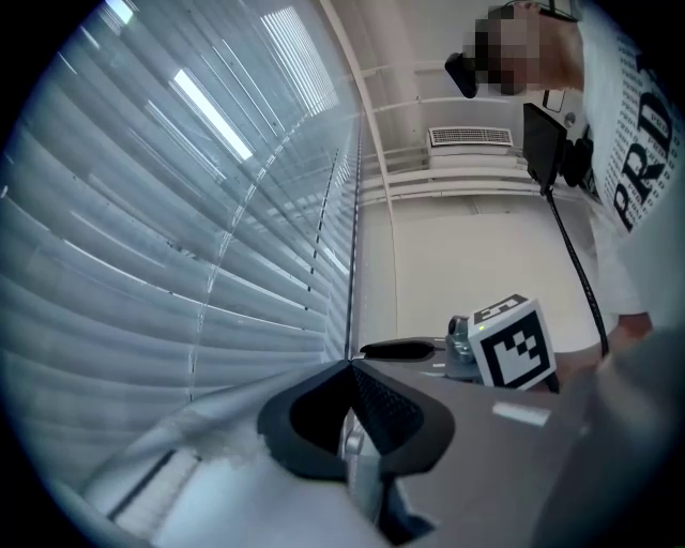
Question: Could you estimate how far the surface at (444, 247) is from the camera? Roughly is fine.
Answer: About 144 cm.

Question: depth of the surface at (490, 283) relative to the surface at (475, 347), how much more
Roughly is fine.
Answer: About 108 cm.

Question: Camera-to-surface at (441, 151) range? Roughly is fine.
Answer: About 118 cm.

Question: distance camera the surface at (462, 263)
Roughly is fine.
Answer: About 133 cm.

